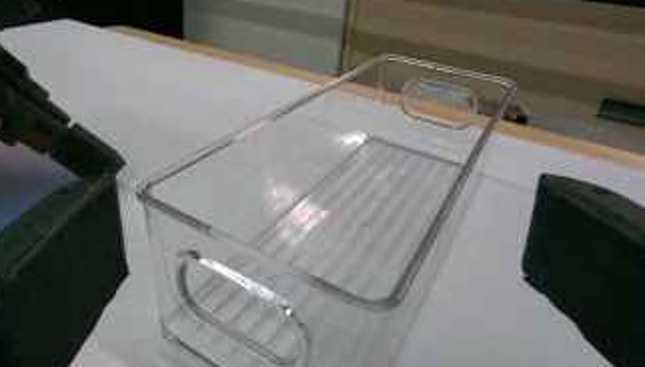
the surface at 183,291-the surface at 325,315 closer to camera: surface at 325,315
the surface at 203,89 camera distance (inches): 17.6
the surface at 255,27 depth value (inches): 66.2
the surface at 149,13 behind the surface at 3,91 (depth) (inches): 52.2
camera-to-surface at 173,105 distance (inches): 15.8
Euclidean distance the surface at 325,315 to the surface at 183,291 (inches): 2.4
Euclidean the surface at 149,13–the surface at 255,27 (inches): 16.0
